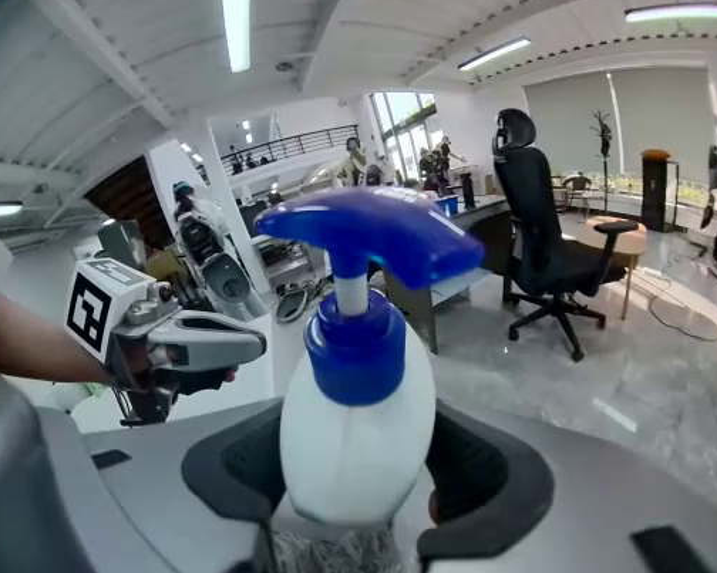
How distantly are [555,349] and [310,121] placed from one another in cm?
865.3

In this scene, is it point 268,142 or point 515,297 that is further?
point 268,142

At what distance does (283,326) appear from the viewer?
2.174 m

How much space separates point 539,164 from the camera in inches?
22.66

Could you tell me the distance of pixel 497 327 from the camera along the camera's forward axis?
119.6 centimetres

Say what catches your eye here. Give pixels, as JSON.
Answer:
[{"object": "bottle", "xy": [343, 407]}]

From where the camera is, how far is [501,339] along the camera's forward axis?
43.46 inches

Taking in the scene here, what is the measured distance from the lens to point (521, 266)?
35.83 inches

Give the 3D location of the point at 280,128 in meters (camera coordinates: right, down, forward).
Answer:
(-2.651, -5.350, 6.210)

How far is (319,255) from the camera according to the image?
3.512 meters

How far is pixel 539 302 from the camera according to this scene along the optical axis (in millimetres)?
1101

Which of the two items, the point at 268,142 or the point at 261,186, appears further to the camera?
the point at 261,186

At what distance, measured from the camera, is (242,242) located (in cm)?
285.7

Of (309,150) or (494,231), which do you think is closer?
(494,231)

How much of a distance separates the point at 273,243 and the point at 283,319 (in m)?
1.483

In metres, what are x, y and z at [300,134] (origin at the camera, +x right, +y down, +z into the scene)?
(-2.006, -5.229, 6.463)

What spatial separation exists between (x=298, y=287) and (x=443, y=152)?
11.250 ft

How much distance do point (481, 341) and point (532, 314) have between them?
0.342m
